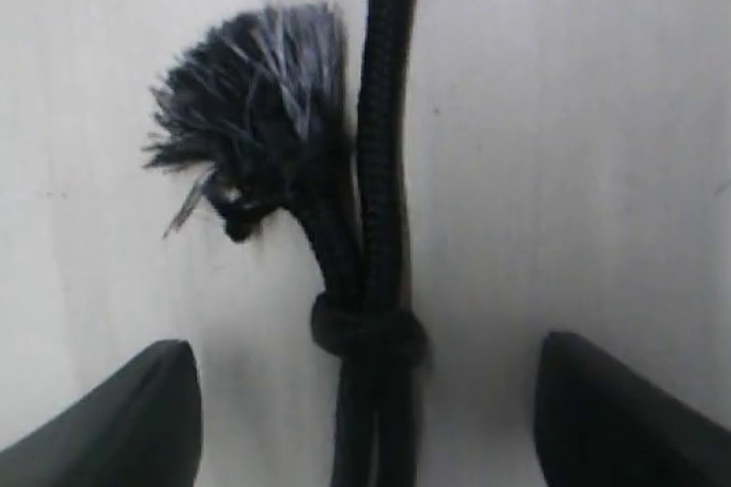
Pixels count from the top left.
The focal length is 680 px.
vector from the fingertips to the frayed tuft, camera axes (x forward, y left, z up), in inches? (-0.2, 0.8, 2.2)
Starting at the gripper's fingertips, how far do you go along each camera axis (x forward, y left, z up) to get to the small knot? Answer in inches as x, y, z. (0.0, 0.1, 0.6)
